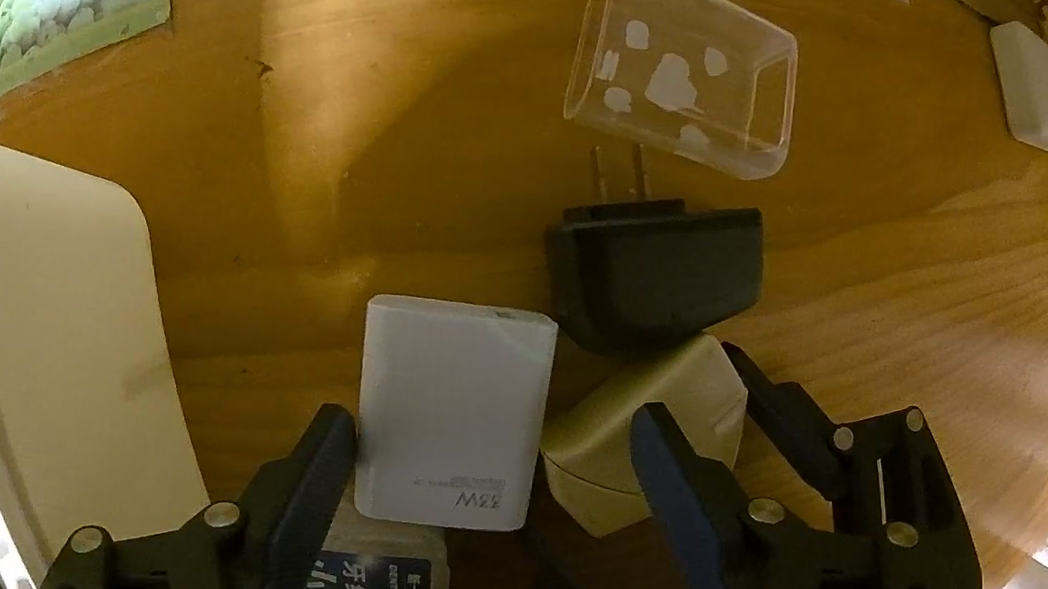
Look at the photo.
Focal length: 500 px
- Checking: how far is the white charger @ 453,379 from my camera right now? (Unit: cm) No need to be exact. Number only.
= 11
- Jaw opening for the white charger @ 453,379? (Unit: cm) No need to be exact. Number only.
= 4
